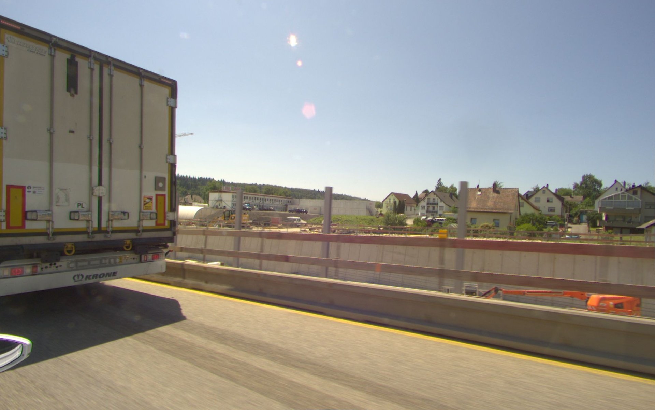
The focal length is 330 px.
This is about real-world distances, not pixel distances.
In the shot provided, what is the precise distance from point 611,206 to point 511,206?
3075cm

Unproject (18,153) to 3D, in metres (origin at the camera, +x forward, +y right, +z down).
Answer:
(4.19, -3.87, -0.70)

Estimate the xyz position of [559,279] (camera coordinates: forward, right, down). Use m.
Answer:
(26.28, 18.19, 5.18)

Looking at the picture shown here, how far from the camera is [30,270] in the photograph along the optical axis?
14.2 ft

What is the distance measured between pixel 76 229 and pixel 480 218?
63840mm

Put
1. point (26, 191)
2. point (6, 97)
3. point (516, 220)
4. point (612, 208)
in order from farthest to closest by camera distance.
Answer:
point (612, 208) > point (516, 220) > point (26, 191) > point (6, 97)

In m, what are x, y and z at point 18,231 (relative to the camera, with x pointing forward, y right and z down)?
(4.14, -3.82, 0.24)

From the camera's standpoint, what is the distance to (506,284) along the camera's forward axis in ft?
92.3

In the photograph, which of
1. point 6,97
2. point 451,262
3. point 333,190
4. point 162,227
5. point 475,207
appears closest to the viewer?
point 6,97

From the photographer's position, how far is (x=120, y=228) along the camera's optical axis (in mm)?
5176

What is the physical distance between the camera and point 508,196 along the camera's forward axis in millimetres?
60139

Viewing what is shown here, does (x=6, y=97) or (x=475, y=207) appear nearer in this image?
(x=6, y=97)

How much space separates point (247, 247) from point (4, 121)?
42.0 m

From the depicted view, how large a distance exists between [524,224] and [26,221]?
55.6 m

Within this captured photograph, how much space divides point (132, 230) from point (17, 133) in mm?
1937

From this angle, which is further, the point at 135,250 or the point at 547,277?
the point at 547,277

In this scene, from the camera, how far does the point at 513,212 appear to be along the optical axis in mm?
57127

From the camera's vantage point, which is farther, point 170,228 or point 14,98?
point 170,228

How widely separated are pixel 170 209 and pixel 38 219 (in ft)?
6.11

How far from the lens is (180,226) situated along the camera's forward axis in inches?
238

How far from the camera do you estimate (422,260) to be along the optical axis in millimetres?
32322

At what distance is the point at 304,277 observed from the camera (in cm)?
3831

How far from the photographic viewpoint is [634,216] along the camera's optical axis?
7013 centimetres
